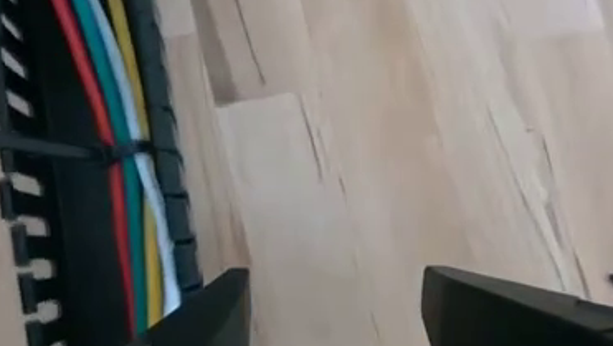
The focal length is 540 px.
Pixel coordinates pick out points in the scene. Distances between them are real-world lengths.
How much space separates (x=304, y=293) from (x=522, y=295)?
130 millimetres

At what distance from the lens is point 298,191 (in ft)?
0.696

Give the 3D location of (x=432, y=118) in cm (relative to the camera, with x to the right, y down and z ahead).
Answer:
(5.2, -2.2, 22.5)

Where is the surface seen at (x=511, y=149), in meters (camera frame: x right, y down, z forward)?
(0.086, -0.010, 0.229)

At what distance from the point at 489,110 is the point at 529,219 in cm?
4.8

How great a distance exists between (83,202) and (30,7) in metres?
0.079

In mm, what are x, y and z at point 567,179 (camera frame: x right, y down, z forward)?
(110, 3, 231)

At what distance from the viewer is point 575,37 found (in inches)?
9.49

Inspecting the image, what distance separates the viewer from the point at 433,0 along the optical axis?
0.765 ft

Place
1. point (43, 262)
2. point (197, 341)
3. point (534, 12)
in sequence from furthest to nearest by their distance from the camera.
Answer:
1. point (534, 12)
2. point (43, 262)
3. point (197, 341)

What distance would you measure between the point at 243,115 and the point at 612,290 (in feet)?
0.555

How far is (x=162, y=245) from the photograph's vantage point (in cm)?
19.8

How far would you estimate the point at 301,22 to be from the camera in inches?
8.77

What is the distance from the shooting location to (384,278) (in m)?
0.212

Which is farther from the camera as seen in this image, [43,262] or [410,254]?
[410,254]

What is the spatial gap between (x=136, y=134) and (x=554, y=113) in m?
0.174

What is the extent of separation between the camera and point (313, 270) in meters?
0.208

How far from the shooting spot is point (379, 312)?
0.210 metres

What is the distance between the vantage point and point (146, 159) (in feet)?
0.656

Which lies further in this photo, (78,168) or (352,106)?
(352,106)

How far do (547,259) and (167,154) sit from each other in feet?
0.525

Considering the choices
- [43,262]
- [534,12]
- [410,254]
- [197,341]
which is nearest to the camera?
[197,341]
